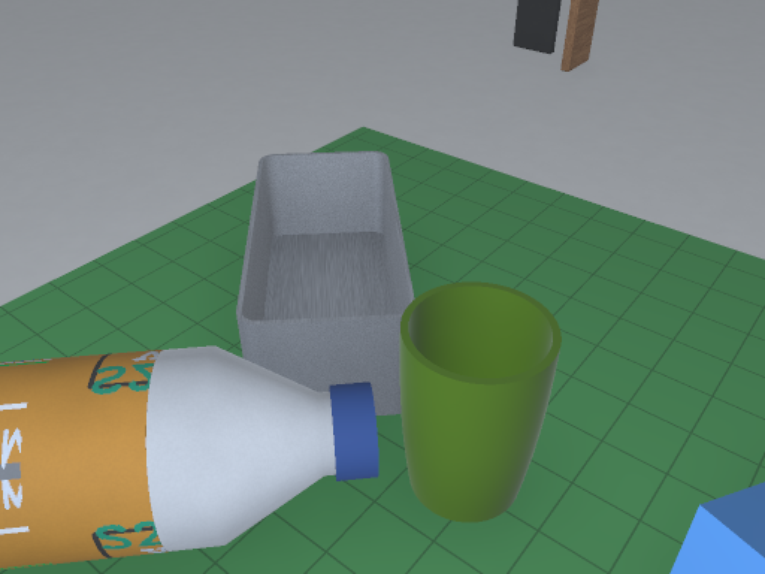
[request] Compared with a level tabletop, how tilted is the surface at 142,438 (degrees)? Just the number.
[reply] 36
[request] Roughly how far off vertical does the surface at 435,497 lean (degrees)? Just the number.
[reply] 7
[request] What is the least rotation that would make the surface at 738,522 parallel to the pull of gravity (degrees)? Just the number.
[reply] 66
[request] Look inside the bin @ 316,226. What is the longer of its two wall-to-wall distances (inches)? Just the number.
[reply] 5.1
